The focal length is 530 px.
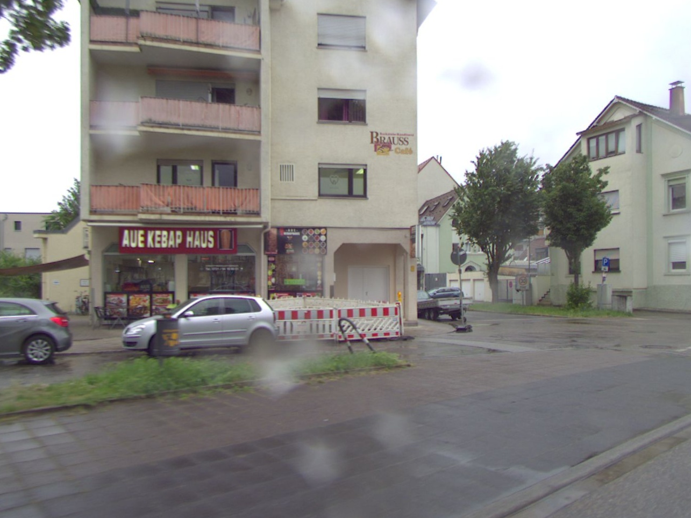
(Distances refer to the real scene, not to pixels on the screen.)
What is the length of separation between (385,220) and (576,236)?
549 inches

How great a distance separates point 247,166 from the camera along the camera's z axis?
19.7 m

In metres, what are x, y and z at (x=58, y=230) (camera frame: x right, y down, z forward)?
(-14.56, -1.42, 25.97)

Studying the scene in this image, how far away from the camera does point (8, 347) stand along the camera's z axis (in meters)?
10.8

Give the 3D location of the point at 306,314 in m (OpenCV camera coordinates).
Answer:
(-1.18, 1.57, 15.67)

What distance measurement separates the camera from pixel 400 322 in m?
20.6

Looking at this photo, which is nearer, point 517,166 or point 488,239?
point 517,166

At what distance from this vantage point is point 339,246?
22.1 meters

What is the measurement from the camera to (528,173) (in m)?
37.2

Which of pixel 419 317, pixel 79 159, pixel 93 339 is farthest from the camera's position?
pixel 419 317

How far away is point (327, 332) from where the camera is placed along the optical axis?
626 inches

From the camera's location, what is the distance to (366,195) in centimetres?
2080

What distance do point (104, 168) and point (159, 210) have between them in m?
3.18

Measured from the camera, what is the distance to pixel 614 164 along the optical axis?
1348 inches

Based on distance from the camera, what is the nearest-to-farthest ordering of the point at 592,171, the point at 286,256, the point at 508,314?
1. the point at 286,256
2. the point at 508,314
3. the point at 592,171

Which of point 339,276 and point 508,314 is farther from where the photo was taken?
point 508,314

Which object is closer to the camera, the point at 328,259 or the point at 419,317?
the point at 328,259

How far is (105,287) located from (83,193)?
342 centimetres

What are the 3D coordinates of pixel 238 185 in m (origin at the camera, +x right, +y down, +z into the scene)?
(-3.78, -2.47, 18.55)

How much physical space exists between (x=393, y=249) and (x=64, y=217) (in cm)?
1857

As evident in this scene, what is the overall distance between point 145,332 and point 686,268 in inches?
1223

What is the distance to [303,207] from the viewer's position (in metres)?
20.1

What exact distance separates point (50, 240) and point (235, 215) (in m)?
13.6
